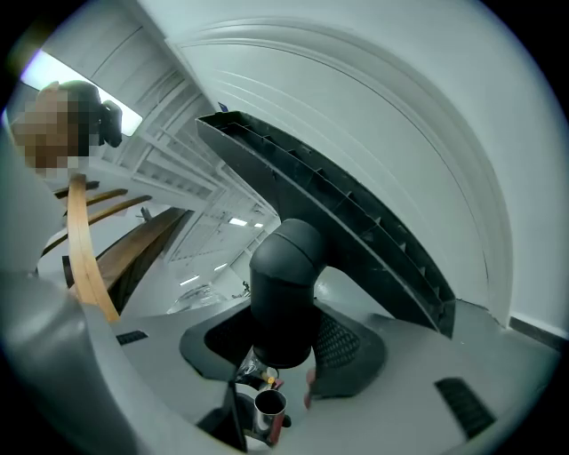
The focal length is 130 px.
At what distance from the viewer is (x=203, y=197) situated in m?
2.27

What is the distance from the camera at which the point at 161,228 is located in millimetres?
1223

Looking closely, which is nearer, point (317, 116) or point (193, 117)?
point (317, 116)

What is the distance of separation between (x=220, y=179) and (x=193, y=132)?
0.94 m

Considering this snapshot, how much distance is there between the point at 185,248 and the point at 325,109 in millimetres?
3709

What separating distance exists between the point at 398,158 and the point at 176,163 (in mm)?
2042

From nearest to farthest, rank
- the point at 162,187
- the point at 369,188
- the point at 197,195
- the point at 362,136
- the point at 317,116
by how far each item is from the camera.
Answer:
the point at 362,136
the point at 317,116
the point at 369,188
the point at 162,187
the point at 197,195

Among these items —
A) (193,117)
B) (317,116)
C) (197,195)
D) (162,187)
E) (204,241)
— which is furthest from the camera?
(204,241)

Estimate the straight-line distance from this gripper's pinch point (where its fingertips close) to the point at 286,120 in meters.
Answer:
0.63

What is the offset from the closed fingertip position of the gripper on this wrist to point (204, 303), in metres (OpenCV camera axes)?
(-0.691, 0.580, 0.866)

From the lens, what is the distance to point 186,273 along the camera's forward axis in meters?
3.64

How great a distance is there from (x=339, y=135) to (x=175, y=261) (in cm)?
400.4

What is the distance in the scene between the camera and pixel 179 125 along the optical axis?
962 mm

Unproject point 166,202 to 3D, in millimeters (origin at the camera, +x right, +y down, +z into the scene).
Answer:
(-1710, -403, 1556)

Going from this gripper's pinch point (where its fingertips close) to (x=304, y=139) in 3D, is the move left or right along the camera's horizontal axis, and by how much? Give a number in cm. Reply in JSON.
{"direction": "right", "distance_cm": 8.9}

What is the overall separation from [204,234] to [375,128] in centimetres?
375.7

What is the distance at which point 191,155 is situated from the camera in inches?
57.89

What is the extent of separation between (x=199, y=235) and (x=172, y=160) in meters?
2.21

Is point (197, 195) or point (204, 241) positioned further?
point (204, 241)

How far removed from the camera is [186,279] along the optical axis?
3.87 metres

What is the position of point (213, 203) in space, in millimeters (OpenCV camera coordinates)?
(-1446, -529, 2519)

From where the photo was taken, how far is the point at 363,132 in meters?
0.28

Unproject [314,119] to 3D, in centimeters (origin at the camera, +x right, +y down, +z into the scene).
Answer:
(9.8, -37.2, 37.3)

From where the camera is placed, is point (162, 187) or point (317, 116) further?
point (162, 187)

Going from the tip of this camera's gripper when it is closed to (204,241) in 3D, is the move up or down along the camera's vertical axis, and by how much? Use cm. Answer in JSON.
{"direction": "down", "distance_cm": 26.3}

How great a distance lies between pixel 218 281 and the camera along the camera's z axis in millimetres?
5802

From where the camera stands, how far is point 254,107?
54.2 centimetres
